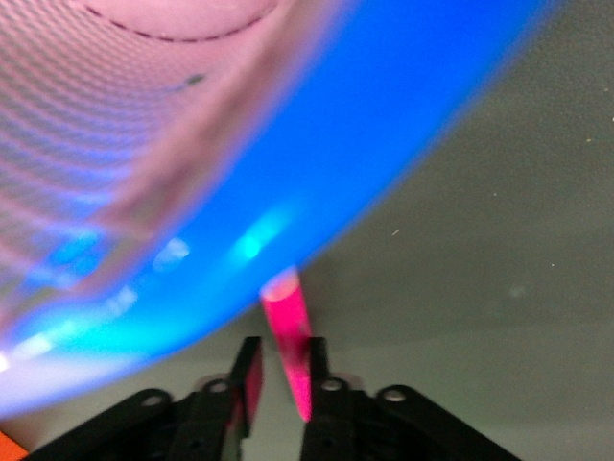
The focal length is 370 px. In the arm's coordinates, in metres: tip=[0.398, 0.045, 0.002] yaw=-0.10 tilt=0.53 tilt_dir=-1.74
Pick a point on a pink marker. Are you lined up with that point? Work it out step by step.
Pink marker: at (282, 298)
Where the gripper would land: (287, 370)
Gap right in the picture: about 0.000 m
Gap up in the picture: about 0.046 m
Picture right, in the arm's axes = (cos(yaw), sin(yaw)) = (cos(-0.10), sin(-0.10)) = (0.995, -0.100)
Picture up, in the arm's axes = (-sin(yaw), cos(yaw)) = (0.100, 0.995)
Move = gap right * picture right + gap up * picture up = 0.000 * (0.995, -0.100) + 0.046 * (0.100, 0.995) = (0.005, 0.046) m
New position = tip + move = (0.398, 0.045) + (0.005, 0.046) = (0.403, 0.091) m
Distance to move = sqrt(0.005^2 + 0.046^2) = 0.046 m
Lined up (within 0.02 m)? 0.046 >= 0.02, so no
